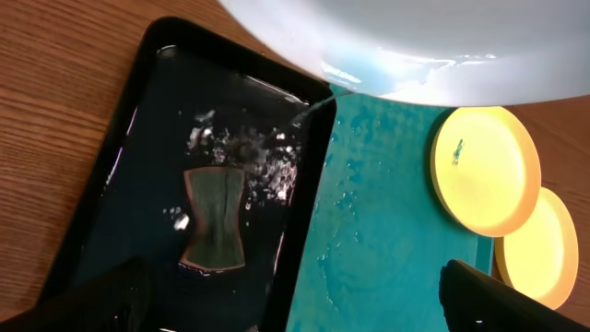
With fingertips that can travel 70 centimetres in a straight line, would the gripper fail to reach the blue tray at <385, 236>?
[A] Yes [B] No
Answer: [B]
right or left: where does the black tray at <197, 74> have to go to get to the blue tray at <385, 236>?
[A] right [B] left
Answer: [A]
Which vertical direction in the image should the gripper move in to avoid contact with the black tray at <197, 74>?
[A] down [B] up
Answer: [A]
